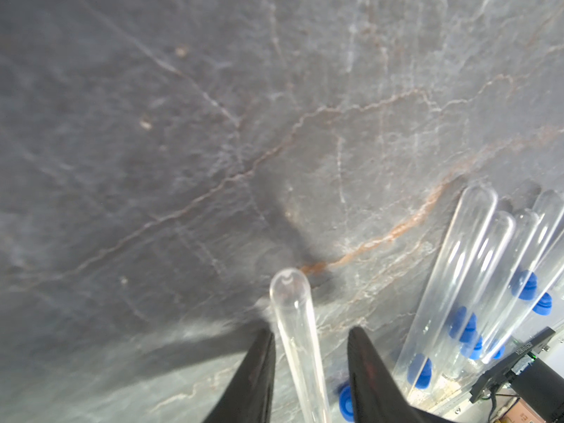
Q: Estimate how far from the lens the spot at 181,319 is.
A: 0.078 meters.
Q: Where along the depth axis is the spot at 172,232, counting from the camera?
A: 0.064 meters.
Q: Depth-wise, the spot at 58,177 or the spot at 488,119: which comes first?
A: The spot at 58,177.
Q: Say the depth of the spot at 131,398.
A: 0.086 meters.
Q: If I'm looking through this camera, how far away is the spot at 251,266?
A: 0.078 meters.
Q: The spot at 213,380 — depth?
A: 0.097 meters.
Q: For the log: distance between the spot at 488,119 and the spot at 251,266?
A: 0.105 meters.
